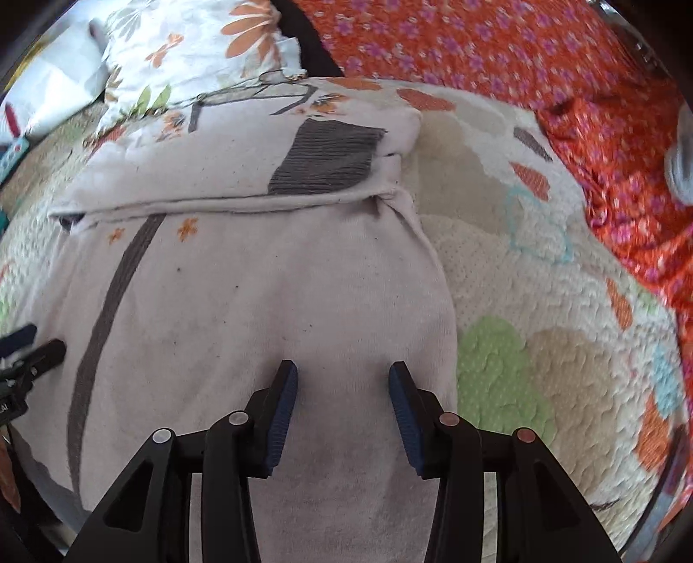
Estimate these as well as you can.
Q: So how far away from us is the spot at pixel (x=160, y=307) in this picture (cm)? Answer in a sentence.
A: From the lens, the spot at pixel (x=160, y=307) is about 12.8 cm away.
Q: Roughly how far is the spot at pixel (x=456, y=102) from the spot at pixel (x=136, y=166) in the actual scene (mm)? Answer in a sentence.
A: The distance of the spot at pixel (x=456, y=102) from the spot at pixel (x=136, y=166) is about 422 mm.
